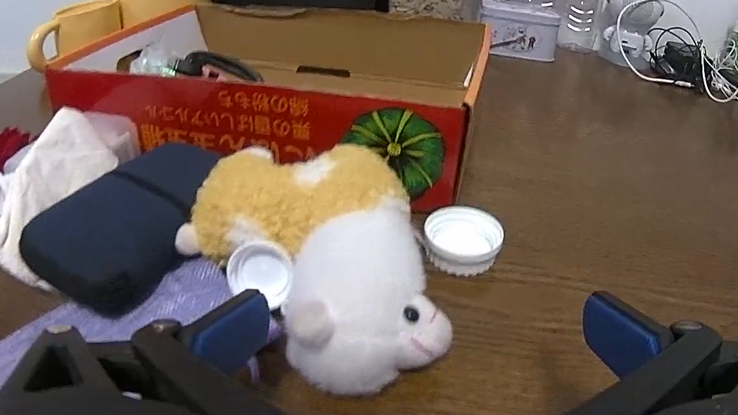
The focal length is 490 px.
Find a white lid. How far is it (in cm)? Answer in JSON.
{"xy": [464, 234], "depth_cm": 24.8}
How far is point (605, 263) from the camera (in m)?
0.261
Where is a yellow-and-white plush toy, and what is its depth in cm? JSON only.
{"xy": [360, 317], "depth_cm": 16.2}
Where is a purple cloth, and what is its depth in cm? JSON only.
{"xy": [190, 290], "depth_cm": 18.9}
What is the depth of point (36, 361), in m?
0.061
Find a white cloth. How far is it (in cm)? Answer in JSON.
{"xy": [67, 155], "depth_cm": 21.6}
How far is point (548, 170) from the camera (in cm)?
35.0
